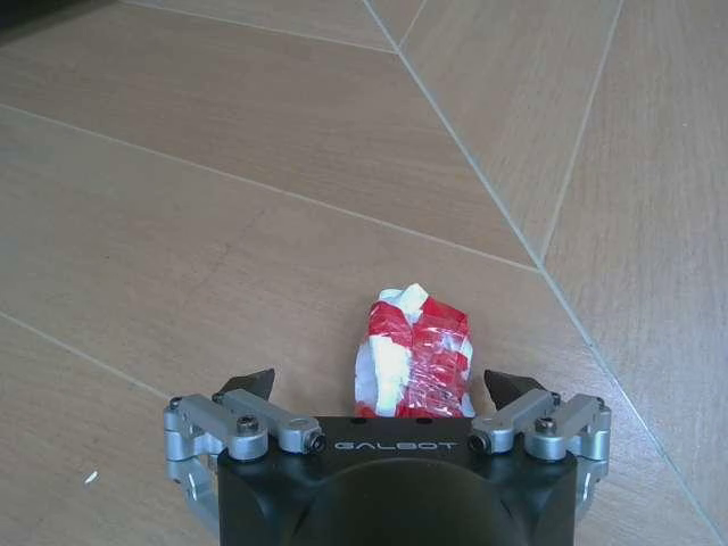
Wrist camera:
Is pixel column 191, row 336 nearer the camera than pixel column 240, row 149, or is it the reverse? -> Pixel column 191, row 336.
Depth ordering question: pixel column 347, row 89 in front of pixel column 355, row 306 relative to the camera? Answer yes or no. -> No.
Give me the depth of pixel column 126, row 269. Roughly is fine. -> 28 cm.
